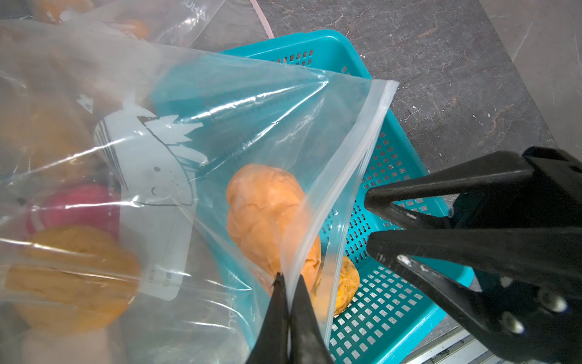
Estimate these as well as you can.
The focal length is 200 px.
Checking the surface at column 234, row 25 against the surface at column 423, row 31, the one with less depth is the surface at column 234, row 25.
Checking the surface at column 264, row 32 against the surface at column 453, row 64, the farther from the camera turns out to be the surface at column 453, row 64.
Between the surface at column 264, row 32 and the surface at column 432, row 114, the distance is 0.380 m.
Of the surface at column 455, row 102 and the surface at column 238, row 26, the shallower in depth is the surface at column 238, row 26.
